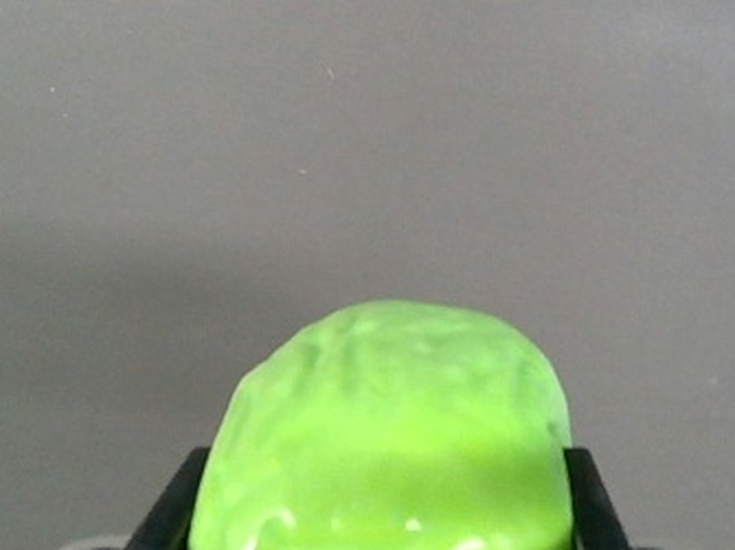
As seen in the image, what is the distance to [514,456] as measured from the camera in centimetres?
13.4

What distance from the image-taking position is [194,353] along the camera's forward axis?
0.568 meters

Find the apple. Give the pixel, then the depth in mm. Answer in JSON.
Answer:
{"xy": [387, 472], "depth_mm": 128}

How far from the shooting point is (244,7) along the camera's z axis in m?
0.511

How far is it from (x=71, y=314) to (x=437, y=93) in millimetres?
278

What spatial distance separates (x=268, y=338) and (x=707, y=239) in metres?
0.285

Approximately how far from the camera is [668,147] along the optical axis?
504 mm

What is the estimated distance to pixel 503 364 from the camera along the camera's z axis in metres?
0.155

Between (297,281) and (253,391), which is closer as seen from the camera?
(253,391)

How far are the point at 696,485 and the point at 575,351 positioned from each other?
0.401ft

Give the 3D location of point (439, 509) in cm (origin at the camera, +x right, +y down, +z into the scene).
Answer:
(1.0, 3.3, 12.3)

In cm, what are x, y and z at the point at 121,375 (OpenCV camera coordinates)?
(-16.0, 6.5, 57.8)

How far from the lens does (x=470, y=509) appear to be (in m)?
0.124

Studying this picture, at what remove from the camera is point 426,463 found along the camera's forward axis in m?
0.129

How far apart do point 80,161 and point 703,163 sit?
0.389 metres

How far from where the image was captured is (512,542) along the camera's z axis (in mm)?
122

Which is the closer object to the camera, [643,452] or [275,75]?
[275,75]

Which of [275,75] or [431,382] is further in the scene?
[275,75]
